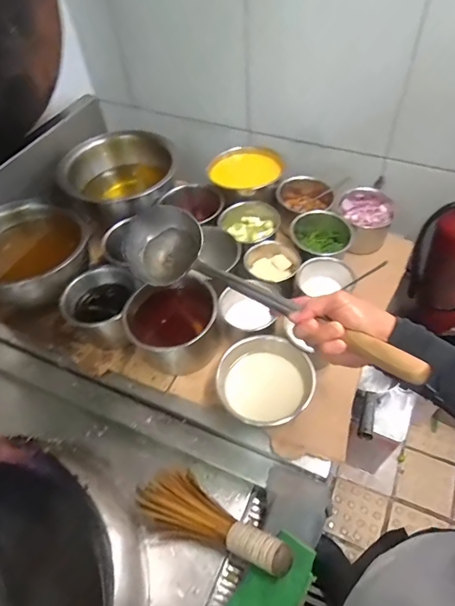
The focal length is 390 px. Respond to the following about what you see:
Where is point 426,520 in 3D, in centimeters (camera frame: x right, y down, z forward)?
(66.3, 72.6, 123.6)

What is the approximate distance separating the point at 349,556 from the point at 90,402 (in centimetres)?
98.8

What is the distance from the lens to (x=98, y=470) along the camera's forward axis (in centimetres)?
73.9

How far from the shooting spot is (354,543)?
3.973ft

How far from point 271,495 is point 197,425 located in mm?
186

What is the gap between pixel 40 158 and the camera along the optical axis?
3.950 ft

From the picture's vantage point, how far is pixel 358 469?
1389 mm

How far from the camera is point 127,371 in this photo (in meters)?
0.799

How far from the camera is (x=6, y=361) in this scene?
87.6 centimetres

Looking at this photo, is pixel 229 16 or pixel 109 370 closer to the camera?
pixel 109 370

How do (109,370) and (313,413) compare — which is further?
(109,370)

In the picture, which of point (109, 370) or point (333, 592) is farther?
point (333, 592)

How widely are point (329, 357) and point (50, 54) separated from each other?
873mm

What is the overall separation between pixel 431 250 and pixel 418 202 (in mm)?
142

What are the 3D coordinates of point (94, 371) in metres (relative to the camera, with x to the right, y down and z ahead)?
(-0.269, 0.142, 0.812)

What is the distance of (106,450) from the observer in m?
0.793

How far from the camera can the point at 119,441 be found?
31.66 inches

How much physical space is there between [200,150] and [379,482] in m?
1.299

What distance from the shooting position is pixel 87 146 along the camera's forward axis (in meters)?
1.002

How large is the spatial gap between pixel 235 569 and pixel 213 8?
1.252 metres

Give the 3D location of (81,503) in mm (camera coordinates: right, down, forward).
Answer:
(-236, 324, 631)

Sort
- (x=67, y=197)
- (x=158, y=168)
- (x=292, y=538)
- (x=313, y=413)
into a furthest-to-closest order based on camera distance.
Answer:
1. (x=158, y=168)
2. (x=67, y=197)
3. (x=313, y=413)
4. (x=292, y=538)

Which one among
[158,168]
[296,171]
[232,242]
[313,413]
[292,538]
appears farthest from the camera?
[296,171]
